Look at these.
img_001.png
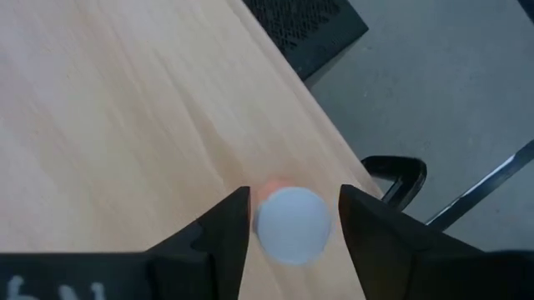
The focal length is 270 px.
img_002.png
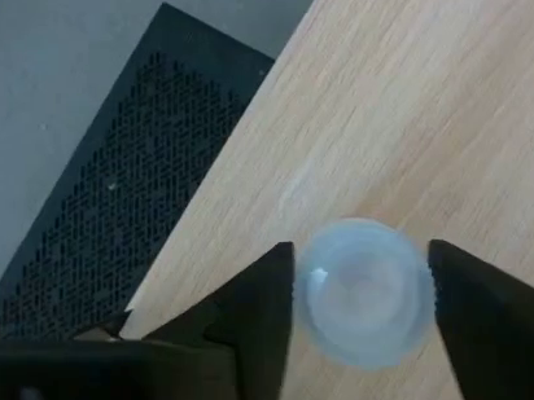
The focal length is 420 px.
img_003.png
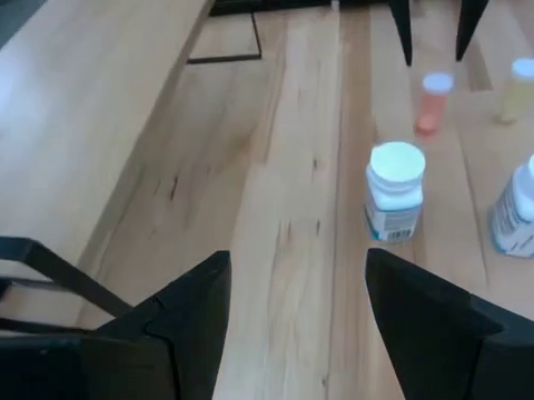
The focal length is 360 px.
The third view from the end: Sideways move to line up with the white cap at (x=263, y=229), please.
13 mm left, approximately.
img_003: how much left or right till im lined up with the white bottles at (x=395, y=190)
Maybe 84 mm right.
